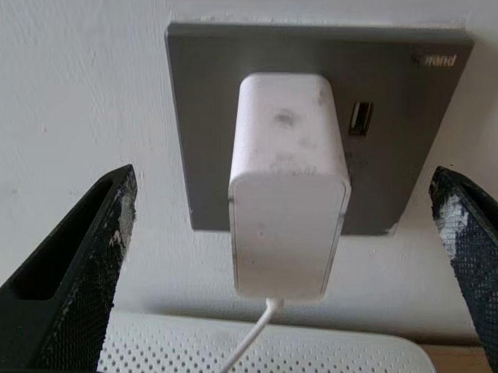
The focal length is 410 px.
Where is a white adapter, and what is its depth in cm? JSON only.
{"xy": [289, 180], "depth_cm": 9.9}
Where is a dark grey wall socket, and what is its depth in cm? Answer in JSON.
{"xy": [390, 68], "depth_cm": 12.4}
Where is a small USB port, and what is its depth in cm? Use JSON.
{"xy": [362, 108], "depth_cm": 13.4}
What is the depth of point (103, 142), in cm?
16.0
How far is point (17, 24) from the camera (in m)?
0.13
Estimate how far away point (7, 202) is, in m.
0.19
